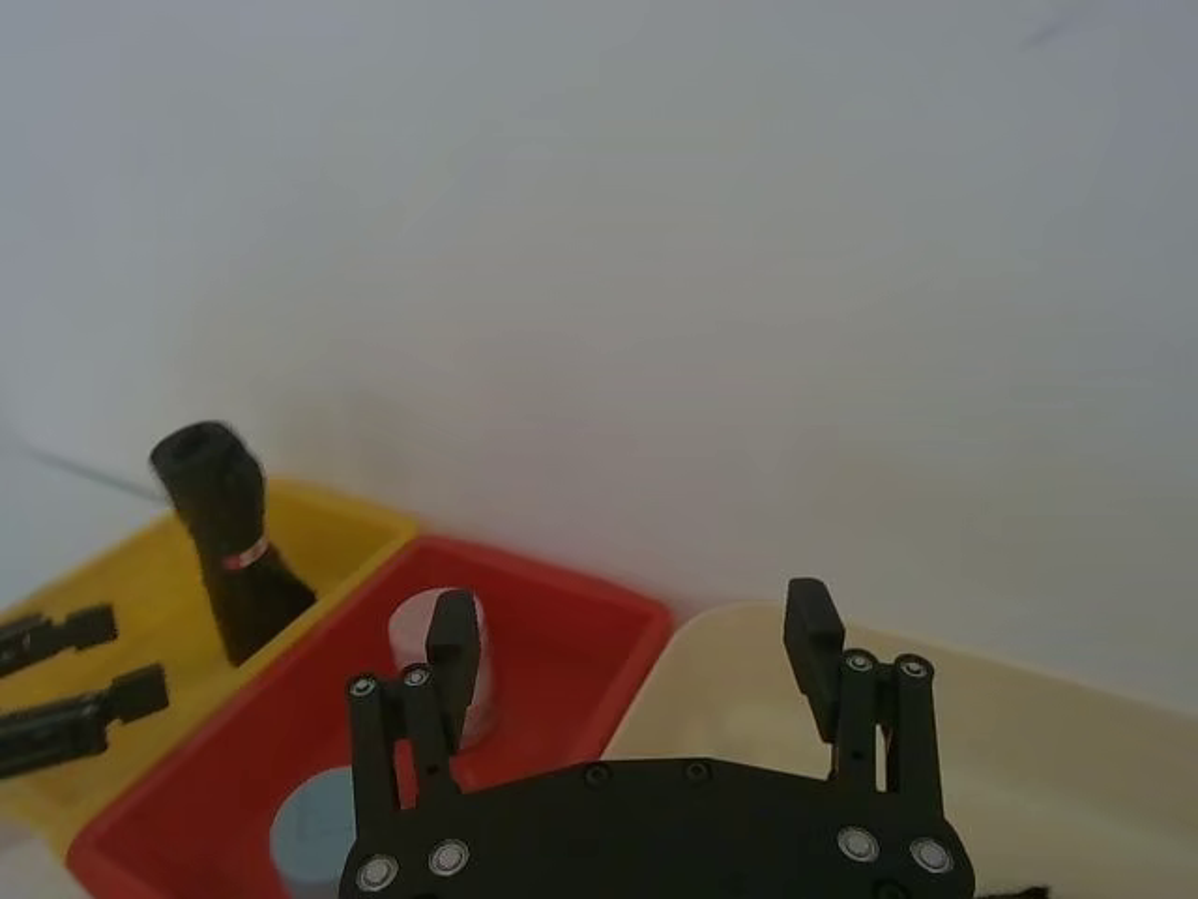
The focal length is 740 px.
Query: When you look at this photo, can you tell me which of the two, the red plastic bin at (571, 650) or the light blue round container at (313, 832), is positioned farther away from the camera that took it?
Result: It's the red plastic bin.
